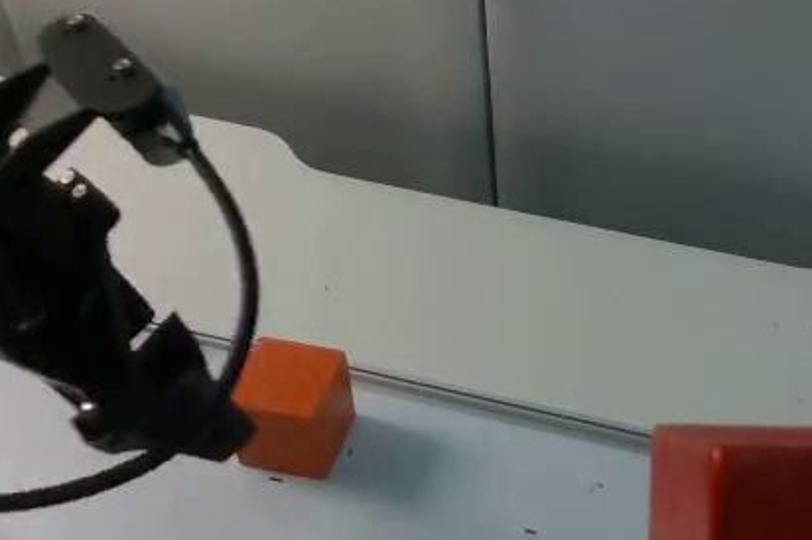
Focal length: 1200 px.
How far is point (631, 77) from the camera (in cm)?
74.1
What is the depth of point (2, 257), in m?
0.41
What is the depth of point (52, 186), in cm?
42.6
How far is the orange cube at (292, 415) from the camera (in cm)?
63.7
